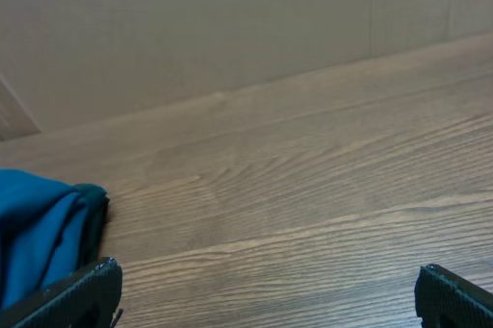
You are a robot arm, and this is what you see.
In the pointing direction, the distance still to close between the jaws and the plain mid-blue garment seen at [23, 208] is 139mm.
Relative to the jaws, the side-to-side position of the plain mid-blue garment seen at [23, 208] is 201mm left.
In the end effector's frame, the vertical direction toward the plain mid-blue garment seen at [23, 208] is down.
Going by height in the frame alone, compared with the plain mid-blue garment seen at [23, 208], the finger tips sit lower.
